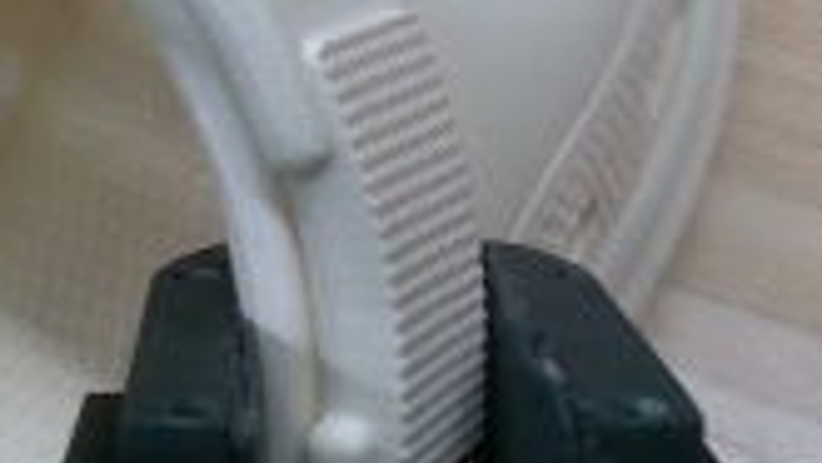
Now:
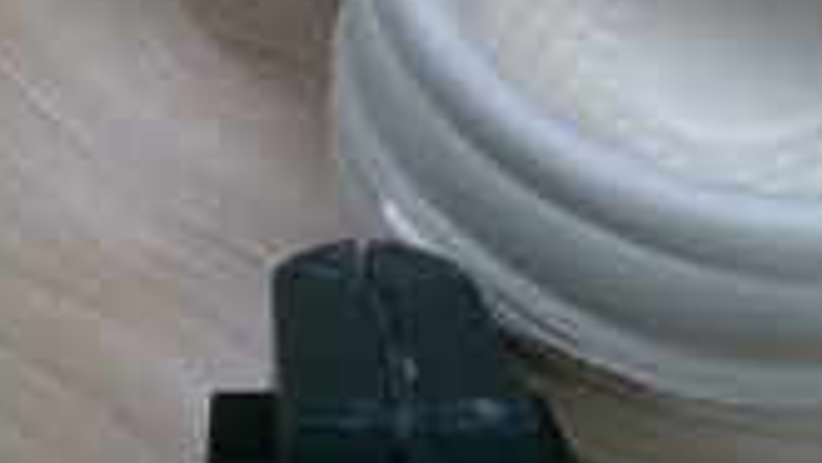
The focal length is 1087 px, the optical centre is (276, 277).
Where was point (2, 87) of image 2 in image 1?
out of view
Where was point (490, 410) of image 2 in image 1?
on the gripper
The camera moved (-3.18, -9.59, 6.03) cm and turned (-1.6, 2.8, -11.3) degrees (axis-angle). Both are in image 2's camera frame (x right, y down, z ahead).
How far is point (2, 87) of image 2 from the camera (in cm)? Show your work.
Same point in image 1: out of view, so can't triangulate
Depth ≈ 18.5 cm
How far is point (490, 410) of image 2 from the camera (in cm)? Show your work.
Same point in image 1: it moves with the camera, so can't triangulate
Depth ≈ 8.0 cm
